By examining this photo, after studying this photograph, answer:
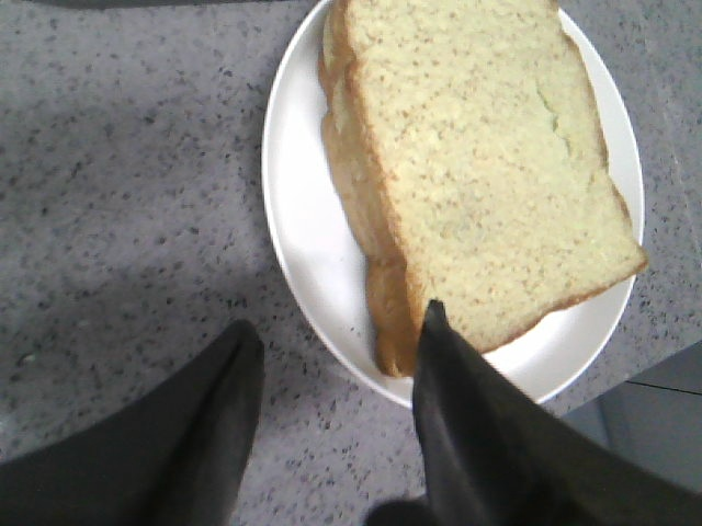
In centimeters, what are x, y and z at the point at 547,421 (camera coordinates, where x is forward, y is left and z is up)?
(8.1, -2.9, -2.7)

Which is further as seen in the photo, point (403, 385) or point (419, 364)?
point (403, 385)

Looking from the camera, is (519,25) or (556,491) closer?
(556,491)

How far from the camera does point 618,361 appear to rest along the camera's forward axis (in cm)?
26.7

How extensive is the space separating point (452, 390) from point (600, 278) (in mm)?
136

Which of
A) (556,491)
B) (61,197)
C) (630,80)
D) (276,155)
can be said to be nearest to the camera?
(556,491)

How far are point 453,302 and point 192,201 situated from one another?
9.7cm

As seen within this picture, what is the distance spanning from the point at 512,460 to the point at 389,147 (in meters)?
0.120

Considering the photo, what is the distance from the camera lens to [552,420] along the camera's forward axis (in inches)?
3.20

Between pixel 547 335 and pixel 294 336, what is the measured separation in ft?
0.377

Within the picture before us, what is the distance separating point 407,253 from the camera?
6.99 inches

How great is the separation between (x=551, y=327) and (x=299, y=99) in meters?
0.146

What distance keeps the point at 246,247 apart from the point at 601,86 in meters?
0.180

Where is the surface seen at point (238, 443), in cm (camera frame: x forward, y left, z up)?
(10.1, 2.1, -3.8)

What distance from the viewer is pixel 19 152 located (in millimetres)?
168

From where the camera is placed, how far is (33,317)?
165 mm

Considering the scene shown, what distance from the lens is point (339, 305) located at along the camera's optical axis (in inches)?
7.95

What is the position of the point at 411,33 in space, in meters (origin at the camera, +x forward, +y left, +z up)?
(0.183, -0.020, 0.069)

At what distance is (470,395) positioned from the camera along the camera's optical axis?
0.093 metres

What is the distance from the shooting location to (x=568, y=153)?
0.692ft

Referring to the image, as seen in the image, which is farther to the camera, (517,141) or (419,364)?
(517,141)

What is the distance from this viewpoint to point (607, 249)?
8.41 inches

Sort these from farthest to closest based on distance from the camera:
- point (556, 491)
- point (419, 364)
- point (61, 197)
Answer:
point (61, 197)
point (419, 364)
point (556, 491)
